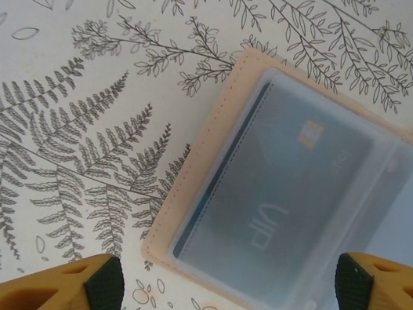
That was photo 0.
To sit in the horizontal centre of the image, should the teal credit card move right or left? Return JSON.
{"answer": "left"}
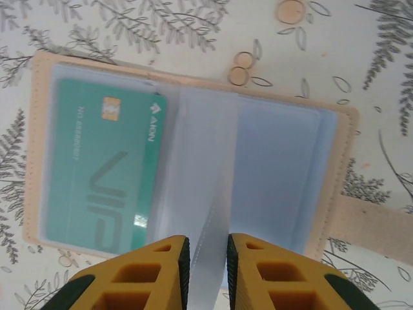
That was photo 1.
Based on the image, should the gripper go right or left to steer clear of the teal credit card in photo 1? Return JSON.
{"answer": "right"}
